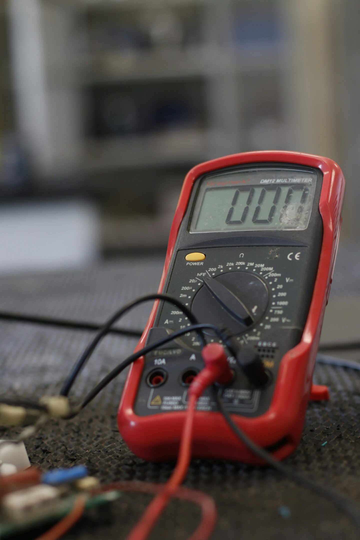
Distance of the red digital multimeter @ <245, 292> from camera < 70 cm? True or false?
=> true
